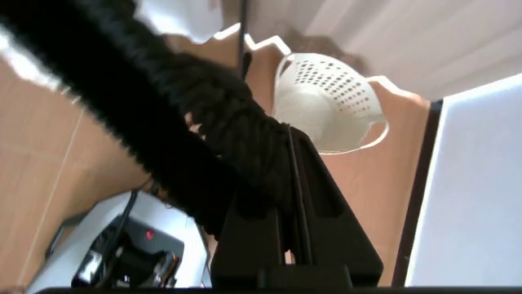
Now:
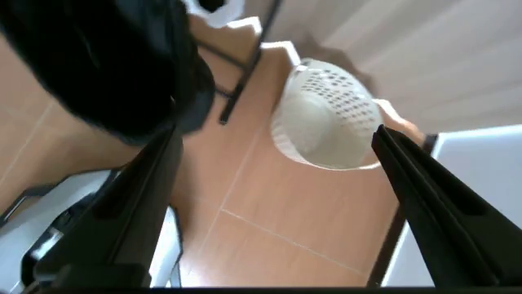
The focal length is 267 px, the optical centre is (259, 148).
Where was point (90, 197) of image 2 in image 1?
[118, 218]
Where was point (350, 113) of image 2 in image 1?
[346, 97]
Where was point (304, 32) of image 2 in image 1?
[287, 26]
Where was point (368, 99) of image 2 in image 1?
[360, 79]
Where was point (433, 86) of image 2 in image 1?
[422, 53]
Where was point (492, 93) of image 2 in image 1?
[481, 49]
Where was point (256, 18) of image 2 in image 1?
[238, 24]
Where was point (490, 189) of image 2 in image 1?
[500, 144]
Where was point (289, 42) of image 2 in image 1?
[277, 37]
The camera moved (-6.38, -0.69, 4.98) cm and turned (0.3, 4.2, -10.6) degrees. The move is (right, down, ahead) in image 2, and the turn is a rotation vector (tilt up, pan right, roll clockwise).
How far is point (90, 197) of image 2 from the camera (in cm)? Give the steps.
In image 1: (118, 218)
Lens distortion: small
With the camera's turn undone = (118, 218) rotated by (-0.3, -4.2, 10.6) degrees = (81, 192)
Shift in x = 81 - 90 = -9 px, too small to triangulate
Estimated depth: about 86.3 cm
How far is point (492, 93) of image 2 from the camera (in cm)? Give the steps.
In image 1: (481, 49)
Lens distortion: small
With the camera's turn undone = (481, 49) rotated by (-0.3, -4.2, 10.6) degrees = (463, 94)
Shift in x = 463 - 492 = -29 px
Pixels from centre = 463 - 259 = 204 px
Depth = (focal length * move right - pixels from centre * move ahead) / shift = (267 * (-6.38) - 204 * 4.98) / (-29) = (-1703.46 - 1015.92) / (-29) = -2719.38 / (-29) = 93.8 cm
